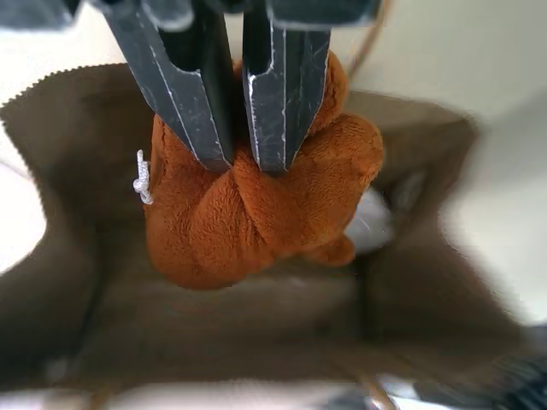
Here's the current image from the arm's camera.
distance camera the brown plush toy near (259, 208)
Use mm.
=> 94
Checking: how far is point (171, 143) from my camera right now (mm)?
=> 109
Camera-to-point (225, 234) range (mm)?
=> 99
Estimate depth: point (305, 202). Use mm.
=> 103
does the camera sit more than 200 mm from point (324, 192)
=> Nope.
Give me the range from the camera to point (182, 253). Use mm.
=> 107
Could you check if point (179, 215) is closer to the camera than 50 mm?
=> Nope.
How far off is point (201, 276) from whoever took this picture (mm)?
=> 112
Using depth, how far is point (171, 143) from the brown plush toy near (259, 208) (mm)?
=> 39
